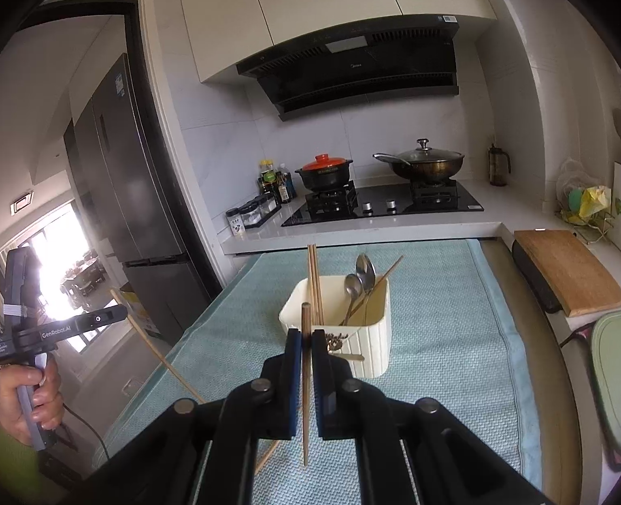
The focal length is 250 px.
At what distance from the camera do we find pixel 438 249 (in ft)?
2.143

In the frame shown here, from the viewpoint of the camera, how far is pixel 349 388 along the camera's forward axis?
2.80 inches

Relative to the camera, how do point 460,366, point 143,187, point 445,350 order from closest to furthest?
point 460,366 < point 445,350 < point 143,187

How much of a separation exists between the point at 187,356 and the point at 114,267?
2.341m

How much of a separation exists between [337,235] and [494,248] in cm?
50.3

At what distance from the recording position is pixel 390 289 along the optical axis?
564 millimetres

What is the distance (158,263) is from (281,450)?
117.8cm

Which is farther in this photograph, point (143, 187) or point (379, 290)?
point (143, 187)

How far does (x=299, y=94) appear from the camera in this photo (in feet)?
3.298

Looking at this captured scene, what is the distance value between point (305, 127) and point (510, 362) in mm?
1307

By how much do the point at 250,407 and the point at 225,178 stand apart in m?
1.116

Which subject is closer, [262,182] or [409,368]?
[409,368]

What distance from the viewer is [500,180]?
2.877 ft

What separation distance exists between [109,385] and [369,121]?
2.826 metres

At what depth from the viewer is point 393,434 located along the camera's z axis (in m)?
0.049

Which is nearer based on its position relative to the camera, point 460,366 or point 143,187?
point 460,366

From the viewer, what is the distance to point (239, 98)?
1.132 meters

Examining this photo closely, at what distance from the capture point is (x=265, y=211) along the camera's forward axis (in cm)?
114.2

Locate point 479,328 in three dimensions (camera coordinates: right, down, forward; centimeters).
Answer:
(33.0, 13.9, 38.4)

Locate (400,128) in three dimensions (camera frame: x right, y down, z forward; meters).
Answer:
(0.445, -0.618, 1.068)

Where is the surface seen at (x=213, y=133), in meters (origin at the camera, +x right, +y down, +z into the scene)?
(-0.429, -0.541, 0.963)

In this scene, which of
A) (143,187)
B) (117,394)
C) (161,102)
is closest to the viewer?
(161,102)

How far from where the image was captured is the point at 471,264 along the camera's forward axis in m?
0.559
